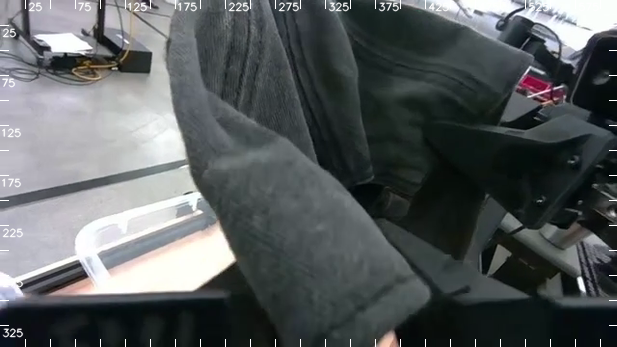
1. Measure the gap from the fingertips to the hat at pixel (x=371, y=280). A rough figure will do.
Roughly 5 centimetres
